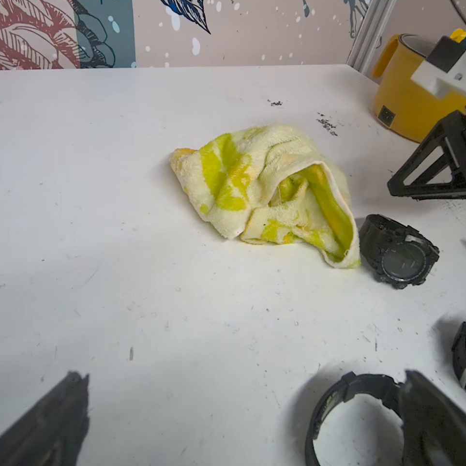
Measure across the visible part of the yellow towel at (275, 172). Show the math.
True size ≈ 12.2 cm
Edges: (256, 243), (288, 126)
Size in the image = √((288 − 256)² + (243 − 126)²) = 121 px
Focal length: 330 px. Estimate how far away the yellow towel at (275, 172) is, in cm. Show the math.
Distance from the camera = focal length × true size ÷ size in the image = 330 × 12.2 ÷ 121 = 33.3 cm
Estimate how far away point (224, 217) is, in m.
0.298
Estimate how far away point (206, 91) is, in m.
0.531
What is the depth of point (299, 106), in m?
0.566
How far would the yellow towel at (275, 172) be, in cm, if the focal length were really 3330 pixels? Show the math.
Distance from the camera = focal length × true size ÷ size in the image = 3330 × 12.2 ÷ 121 = 335.8 cm
